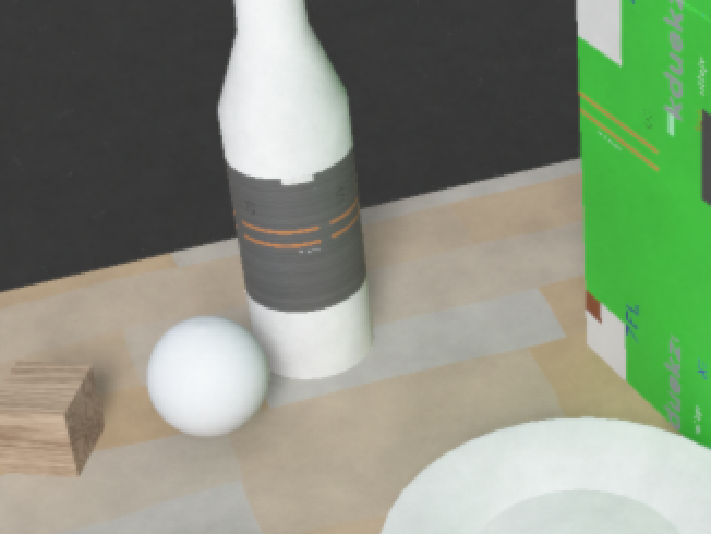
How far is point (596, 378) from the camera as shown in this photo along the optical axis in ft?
2.855

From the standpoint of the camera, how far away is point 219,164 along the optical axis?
113.94 inches

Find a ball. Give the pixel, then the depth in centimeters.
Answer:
(208, 375), 82.6 centimeters

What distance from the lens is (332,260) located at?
85.8 centimetres

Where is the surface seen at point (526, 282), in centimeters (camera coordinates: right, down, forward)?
(8.9, 0.8, 94.3)

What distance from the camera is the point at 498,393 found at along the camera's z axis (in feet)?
2.847

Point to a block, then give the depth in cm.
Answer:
[46,419], 83.0 cm

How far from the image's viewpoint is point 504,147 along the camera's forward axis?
2.858 metres

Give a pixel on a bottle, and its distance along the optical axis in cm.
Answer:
[291,162], 82.3 cm

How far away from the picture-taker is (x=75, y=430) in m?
0.840

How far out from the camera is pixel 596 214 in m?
0.837

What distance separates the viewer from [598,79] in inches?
31.19
